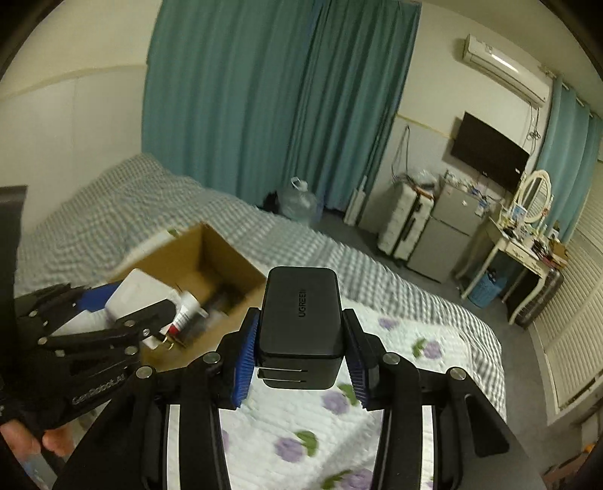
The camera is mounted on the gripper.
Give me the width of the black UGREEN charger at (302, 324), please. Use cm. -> It measures about 3.6 cm.
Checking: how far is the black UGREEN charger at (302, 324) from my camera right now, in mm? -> Close to 93 mm.
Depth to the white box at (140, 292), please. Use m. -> It's 0.137 m away.
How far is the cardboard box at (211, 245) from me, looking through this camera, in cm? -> Depth: 41.1 cm.
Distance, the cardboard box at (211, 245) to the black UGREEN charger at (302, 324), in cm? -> Around 36.3 cm.
